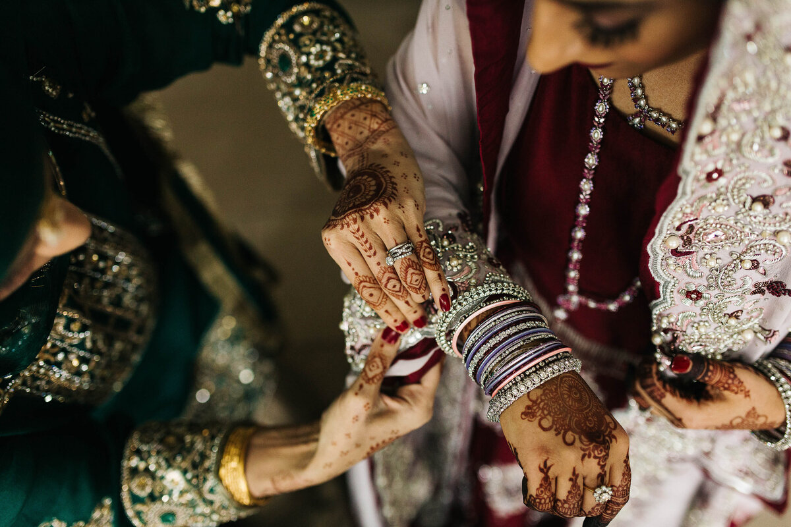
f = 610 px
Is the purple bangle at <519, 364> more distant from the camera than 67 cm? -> no
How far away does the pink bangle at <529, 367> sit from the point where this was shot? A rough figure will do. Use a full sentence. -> The distance between the camera and the pink bangle at <529, 367> comes out to 40 cm.
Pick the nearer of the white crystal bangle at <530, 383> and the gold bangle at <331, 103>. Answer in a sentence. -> Weighing the white crystal bangle at <530, 383> against the gold bangle at <331, 103> for camera distance, the nearer is the white crystal bangle.
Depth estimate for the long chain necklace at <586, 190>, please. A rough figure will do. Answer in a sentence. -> The z-distance from the camera to the long chain necklace at <586, 190> is 48 cm.
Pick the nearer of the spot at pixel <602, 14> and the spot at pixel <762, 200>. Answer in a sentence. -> Comparing the spot at pixel <602, 14> and the spot at pixel <762, 200>, the smaller distance from the camera belongs to the spot at pixel <602, 14>.
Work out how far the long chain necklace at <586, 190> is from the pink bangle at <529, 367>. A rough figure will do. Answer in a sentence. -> The vector from the long chain necklace at <586, 190> to the pink bangle at <529, 367> has a length of 16 cm.
